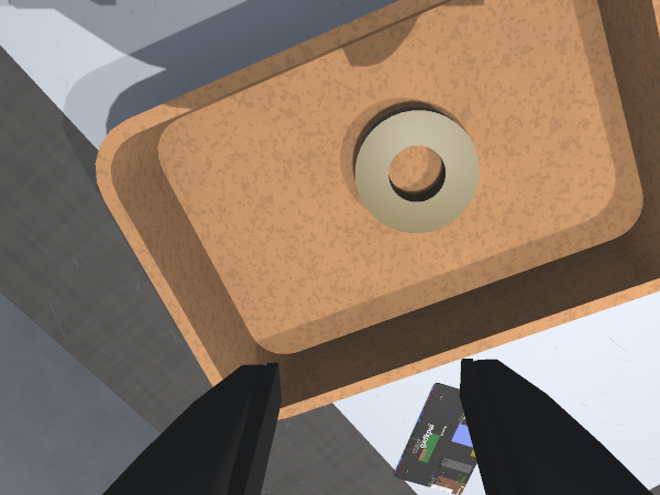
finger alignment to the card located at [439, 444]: 5.2 cm right, then 21.5 cm down.
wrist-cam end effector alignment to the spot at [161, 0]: 11.0 cm left, then 7.6 cm up.
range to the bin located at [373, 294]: 36.4 cm.
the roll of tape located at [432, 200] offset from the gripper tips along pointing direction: 22.5 cm.
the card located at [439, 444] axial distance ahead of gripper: 24.3 cm.
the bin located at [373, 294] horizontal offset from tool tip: 0.4 cm right.
